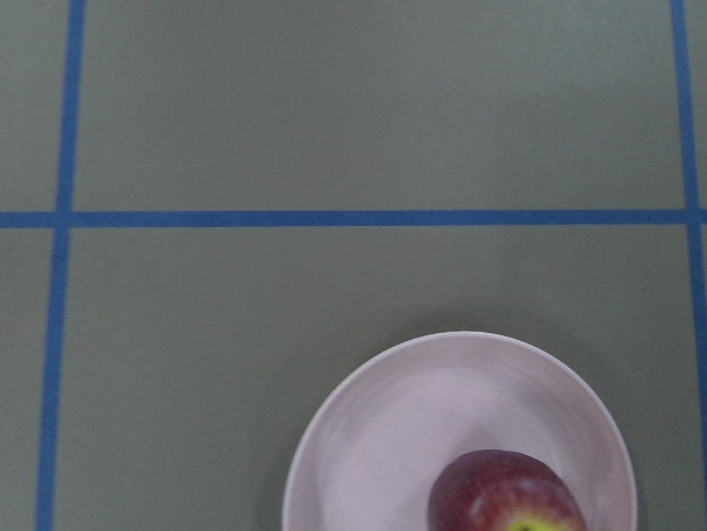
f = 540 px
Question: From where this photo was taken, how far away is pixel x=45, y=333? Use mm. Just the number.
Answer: 320

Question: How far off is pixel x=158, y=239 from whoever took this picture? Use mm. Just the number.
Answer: 330

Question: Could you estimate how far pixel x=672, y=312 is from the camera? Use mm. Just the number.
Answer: 347

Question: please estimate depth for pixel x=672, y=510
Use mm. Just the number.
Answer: 333

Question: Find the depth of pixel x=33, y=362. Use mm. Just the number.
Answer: 318

